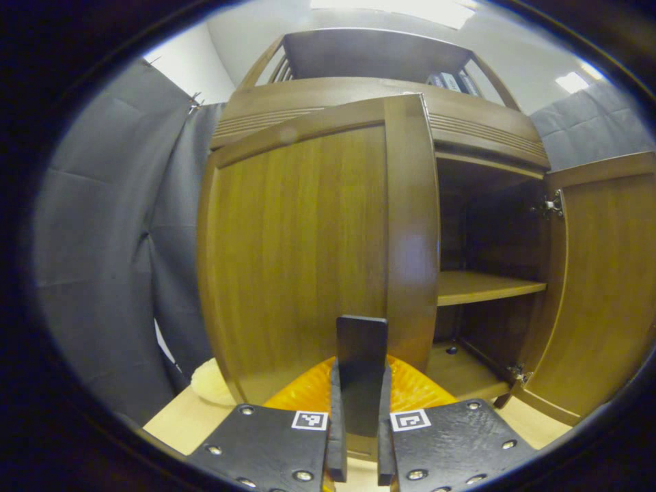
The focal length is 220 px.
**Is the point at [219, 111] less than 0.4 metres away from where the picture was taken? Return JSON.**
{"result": false}

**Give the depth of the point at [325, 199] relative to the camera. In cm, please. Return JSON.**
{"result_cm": 17.6}

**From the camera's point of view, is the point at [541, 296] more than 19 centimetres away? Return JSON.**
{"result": true}

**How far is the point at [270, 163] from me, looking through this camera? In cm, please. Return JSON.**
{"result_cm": 20.1}

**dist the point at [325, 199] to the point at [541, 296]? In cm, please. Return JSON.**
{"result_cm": 45.1}

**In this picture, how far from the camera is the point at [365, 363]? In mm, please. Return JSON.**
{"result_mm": 113}

